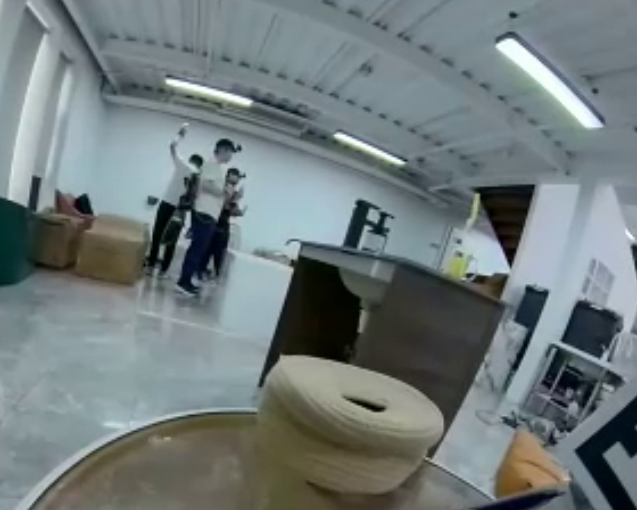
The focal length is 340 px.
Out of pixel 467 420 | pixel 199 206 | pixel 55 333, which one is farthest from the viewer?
pixel 199 206

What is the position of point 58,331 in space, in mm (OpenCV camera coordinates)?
(-1349, 326, 1450)

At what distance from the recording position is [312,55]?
389.7 centimetres

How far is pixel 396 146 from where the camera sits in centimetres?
521.0

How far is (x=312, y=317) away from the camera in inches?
66.08

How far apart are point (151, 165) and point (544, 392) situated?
591.2cm

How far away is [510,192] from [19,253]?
617.2cm

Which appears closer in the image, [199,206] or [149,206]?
[199,206]

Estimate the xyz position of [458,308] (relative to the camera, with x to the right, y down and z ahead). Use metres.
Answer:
(0.416, 0.141, 1.032)

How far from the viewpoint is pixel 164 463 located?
285 mm

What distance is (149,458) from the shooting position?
27.6 cm

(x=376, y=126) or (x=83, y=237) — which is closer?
(x=83, y=237)

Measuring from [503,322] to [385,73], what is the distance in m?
2.93

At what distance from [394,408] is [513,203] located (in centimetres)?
584.7

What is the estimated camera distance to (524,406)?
3.33 meters

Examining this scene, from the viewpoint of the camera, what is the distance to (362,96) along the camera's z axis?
4.60 metres

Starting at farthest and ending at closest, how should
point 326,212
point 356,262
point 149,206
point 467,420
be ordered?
point 326,212
point 149,206
point 467,420
point 356,262

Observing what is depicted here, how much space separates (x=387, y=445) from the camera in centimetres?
31.6

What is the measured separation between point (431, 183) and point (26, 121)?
591.9 centimetres

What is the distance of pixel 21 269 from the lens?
6.745 feet

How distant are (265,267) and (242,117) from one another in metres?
3.54

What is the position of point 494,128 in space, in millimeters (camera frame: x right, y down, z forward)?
(2123, -1578, 4286)
